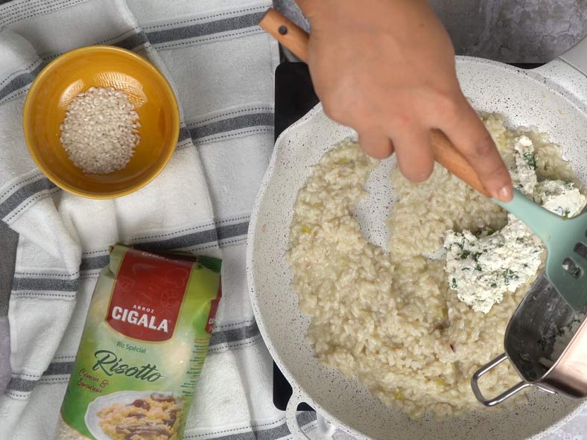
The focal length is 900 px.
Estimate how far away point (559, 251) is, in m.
0.584
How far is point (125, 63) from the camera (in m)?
0.728
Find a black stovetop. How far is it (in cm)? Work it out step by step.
Pixel: (284, 115)
Endpoints: (278, 406), (300, 62)
Size in pixels = sqrt((300 - 278)^2 + (406 - 62)^2) = 345 px
Actual size: about 28.4 cm
Depth = focal length * actual size / size in pixels = 900 * 28.4 / 345 = 74.1 cm
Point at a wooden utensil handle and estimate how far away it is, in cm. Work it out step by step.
Pixel: (436, 136)
Endpoints: (264, 16), (489, 195)
Size in pixels = sqrt((489 - 264)^2 + (195 - 16)^2) = 288 px
Actual size: about 17.7 cm
Depth = focal length * actual size / size in pixels = 900 * 17.7 / 288 = 55.3 cm
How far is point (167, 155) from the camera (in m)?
0.716
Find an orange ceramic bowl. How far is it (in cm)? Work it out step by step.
Pixel: (77, 82)
Endpoints: (24, 104), (177, 132)
Size in pixels = sqrt((177 - 24)^2 + (132 - 104)^2) = 156 px
Actual size: about 12.6 cm
Depth = focal length * actual size / size in pixels = 900 * 12.6 / 156 = 72.7 cm
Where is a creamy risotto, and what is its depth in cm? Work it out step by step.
Pixel: (410, 286)
Endpoints: (348, 375), (509, 129)
Size in pixels = sqrt((509 - 348)^2 + (375 - 129)^2) = 294 px
Actual size: about 23.8 cm
Depth = focal length * actual size / size in pixels = 900 * 23.8 / 294 = 72.9 cm
